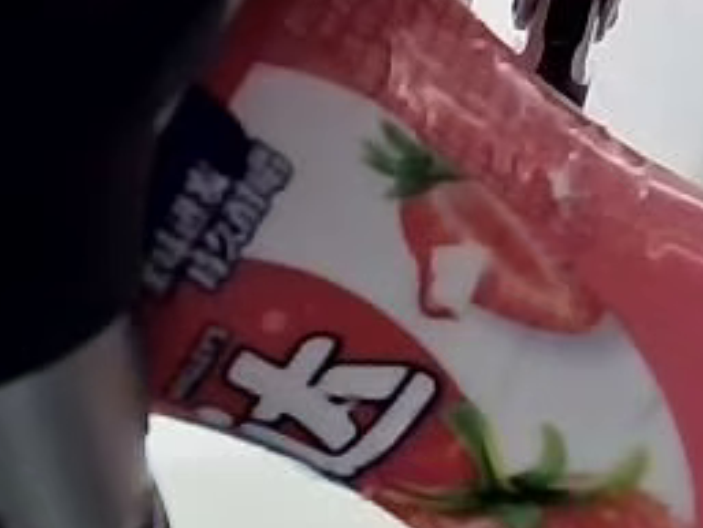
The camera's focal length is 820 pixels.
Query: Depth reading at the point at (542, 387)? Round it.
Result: That's 4 in.
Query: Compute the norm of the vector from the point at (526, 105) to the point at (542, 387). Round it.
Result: Approximately 1 in.
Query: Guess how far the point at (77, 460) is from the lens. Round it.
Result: I'd estimate 3 in.
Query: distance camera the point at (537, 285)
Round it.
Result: About 3 in.
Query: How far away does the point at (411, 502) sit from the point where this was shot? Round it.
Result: Somewhere near 4 in.
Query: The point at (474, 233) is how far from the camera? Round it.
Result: It's roughly 3 in from the lens.
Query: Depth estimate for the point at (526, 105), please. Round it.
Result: Looks like 3 in.
